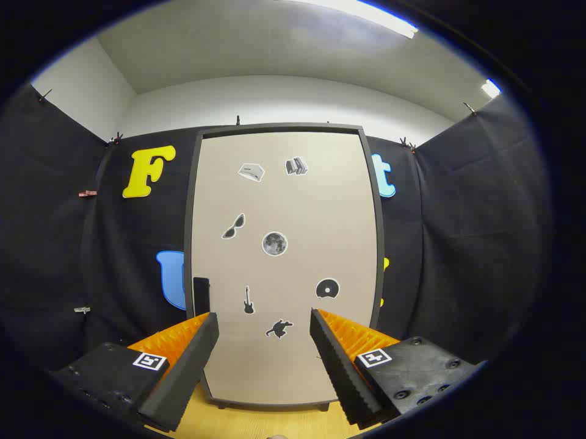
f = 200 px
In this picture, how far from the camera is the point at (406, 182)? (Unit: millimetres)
about 966 mm

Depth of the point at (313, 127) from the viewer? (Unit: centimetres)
about 39.5 cm

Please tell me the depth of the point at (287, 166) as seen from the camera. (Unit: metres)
about 0.378 m

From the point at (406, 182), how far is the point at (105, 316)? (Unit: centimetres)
about 191.4 cm

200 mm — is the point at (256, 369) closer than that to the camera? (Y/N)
N

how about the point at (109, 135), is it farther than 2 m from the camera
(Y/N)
N

